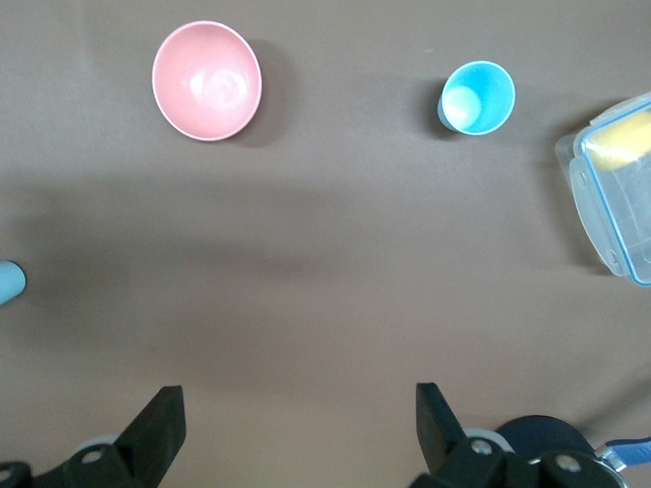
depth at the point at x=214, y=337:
595 mm.
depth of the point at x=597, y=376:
560 mm.
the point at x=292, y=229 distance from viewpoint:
548 mm.
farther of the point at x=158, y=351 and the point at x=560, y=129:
The point at x=158, y=351.
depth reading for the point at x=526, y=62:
478 mm.
